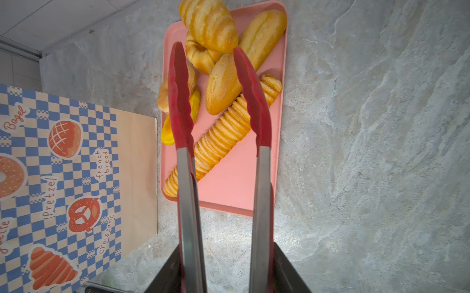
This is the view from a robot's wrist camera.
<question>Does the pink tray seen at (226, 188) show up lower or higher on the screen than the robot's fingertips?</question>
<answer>higher</answer>
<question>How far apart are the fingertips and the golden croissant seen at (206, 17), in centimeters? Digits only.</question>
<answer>29.6</answer>
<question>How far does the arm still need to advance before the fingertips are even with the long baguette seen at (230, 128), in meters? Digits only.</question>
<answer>0.237</answer>
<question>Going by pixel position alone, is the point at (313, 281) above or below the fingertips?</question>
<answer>below</answer>
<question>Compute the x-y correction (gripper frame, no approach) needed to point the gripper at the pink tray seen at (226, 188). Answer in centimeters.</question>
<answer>0.6 left / 13.0 down</answer>
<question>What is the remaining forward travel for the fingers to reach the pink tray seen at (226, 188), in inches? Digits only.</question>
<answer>8.9</answer>
